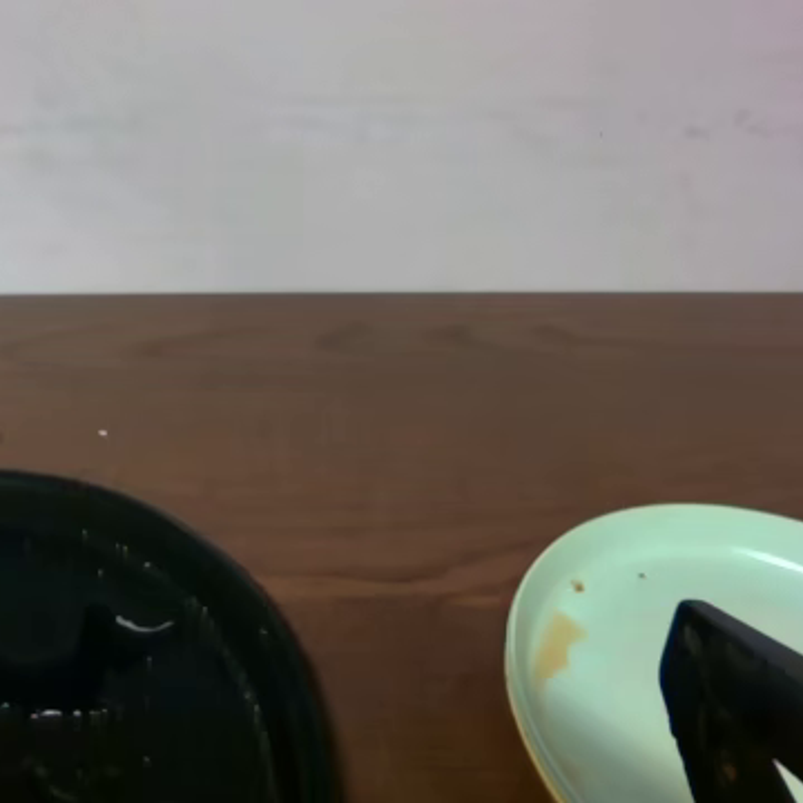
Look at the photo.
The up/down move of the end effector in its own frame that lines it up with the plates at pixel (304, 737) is 14.2 cm down.
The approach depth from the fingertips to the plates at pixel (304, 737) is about 10.9 cm.
